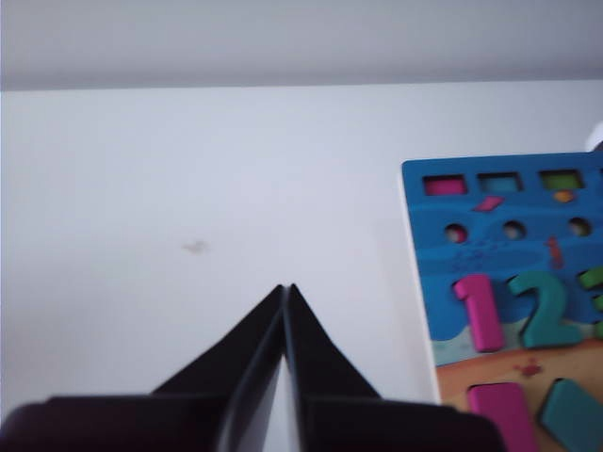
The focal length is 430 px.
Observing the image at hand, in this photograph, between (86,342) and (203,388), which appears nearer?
(203,388)

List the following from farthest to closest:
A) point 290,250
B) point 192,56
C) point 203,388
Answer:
point 192,56 → point 290,250 → point 203,388

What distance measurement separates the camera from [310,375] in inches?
2.90

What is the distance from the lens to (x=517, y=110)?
0.512m

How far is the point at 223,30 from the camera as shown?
455mm

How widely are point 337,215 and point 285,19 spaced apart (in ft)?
0.775

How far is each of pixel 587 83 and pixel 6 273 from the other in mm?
671

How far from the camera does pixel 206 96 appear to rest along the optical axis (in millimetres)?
512

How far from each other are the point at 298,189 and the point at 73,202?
0.608 ft

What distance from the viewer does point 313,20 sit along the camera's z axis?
453 millimetres

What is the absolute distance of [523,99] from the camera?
536mm

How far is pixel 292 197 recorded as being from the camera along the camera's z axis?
0.367m

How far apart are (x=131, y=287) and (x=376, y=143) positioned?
0.916ft

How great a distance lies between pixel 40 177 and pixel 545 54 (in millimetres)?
563

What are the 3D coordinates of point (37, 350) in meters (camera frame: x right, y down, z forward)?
(-0.154, 0.070, 0.243)

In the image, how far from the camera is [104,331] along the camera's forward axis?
25.4cm

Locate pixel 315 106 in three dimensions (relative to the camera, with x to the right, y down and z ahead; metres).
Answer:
(0.007, -0.142, 0.505)

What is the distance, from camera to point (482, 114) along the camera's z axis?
504 millimetres

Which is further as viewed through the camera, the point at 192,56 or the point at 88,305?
the point at 192,56

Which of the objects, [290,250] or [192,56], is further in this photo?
[192,56]

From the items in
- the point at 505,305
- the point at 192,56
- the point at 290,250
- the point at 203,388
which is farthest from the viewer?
the point at 192,56

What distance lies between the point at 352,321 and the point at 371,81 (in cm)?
34.2

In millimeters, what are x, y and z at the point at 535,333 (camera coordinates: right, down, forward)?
(110, 52, 210)
